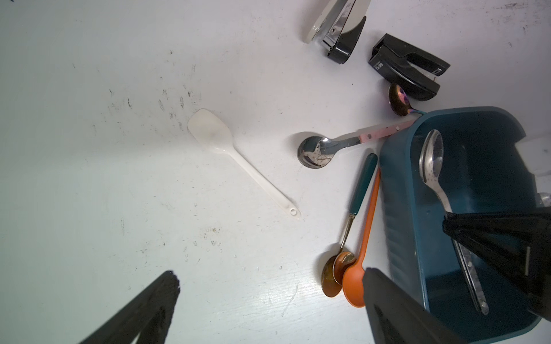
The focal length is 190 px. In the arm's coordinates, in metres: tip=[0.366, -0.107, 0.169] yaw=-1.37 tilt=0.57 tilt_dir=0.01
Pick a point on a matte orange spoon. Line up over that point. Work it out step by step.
Matte orange spoon: at (358, 267)
Where the gripper would land: (258, 222)
Gap right in the picture ≈ 0.133 m
Gap up in the picture ≈ -0.059 m
Picture right, in the arm's axes = (cos(yaw), sin(yaw)) = (cos(-1.37), sin(-1.37)) = (0.199, -0.980)
Picture up, in the arm's axes = (-sin(yaw), cos(yaw)) = (0.980, 0.199)
Move = gap right * picture right + gap up * picture up = 0.133 * (0.199, -0.980) + (-0.059) * (0.980, 0.199) = (-0.031, -0.142) m
New position = tip + move = (0.366, -0.107) + (-0.031, -0.142) = (0.335, -0.249) m
Length of the move = sqrt((-0.031)^2 + (-0.142)^2) = 0.145 m
Already lined up (within 0.02 m)? 0.145 >= 0.02, so no
